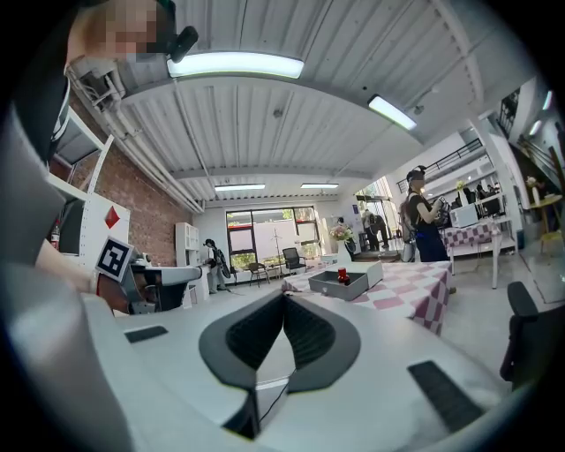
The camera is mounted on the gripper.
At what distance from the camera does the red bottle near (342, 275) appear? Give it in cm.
The red bottle near (342, 275) sits about 46.2 cm away.

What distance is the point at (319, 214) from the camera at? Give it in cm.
It's about 523.7 cm away.

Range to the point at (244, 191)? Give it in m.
Around 4.194 m.

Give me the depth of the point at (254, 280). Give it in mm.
Close to 4251 mm.

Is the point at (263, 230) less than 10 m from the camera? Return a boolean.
true

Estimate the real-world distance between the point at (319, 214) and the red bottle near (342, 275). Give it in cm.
I get 496.6 cm.

